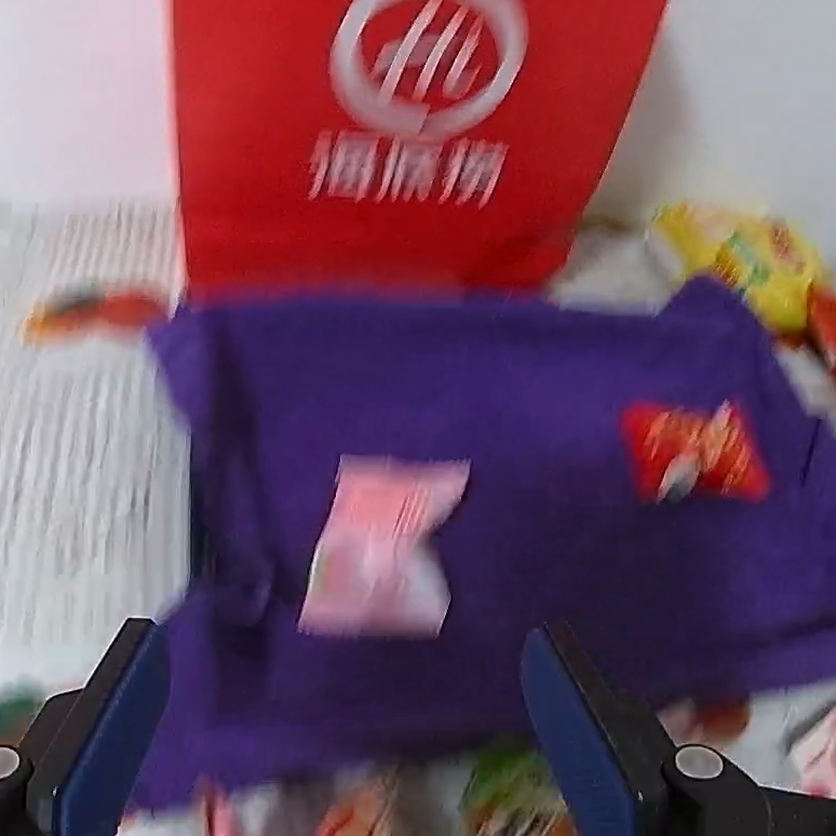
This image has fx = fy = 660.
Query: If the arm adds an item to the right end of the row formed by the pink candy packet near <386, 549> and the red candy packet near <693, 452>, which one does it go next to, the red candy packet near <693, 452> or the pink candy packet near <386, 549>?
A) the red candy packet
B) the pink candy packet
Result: A
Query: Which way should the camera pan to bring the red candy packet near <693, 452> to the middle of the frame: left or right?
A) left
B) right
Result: B
